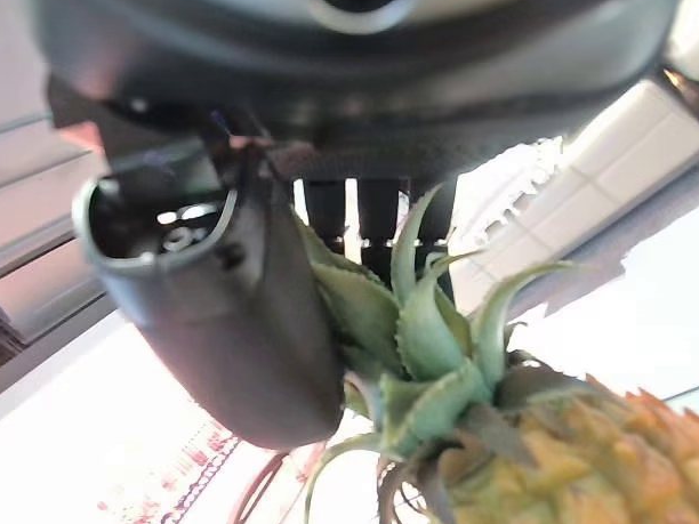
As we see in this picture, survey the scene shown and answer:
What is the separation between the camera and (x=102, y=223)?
0.052 m

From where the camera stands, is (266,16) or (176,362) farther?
(176,362)

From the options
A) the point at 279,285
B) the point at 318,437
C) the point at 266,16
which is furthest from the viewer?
the point at 318,437

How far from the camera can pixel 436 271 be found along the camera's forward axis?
9.9 cm

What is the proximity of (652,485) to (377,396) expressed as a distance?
59mm

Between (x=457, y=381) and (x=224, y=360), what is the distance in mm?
59

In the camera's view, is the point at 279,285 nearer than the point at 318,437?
Yes

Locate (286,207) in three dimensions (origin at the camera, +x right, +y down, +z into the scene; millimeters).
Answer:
(-12, -11, 66)

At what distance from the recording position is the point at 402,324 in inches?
3.69

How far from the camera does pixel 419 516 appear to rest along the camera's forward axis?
9.3cm

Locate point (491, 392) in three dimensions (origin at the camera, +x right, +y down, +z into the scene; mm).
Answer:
(36, 33, 87)

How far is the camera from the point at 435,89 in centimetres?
4.8

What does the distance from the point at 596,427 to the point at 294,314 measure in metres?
0.064

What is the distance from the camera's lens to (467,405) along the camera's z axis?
0.288ft

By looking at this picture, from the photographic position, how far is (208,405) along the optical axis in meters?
0.074

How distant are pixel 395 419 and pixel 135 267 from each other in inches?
2.96

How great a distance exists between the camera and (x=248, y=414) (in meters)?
0.076

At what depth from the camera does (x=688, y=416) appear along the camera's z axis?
6.7cm

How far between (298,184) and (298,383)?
63 mm

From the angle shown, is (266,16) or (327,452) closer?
(266,16)

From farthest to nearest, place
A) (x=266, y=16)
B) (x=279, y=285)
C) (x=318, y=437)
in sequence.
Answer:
(x=318, y=437)
(x=279, y=285)
(x=266, y=16)

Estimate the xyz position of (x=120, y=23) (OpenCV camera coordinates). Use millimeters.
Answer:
(-26, -27, 39)

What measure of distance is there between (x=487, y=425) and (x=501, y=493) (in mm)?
14
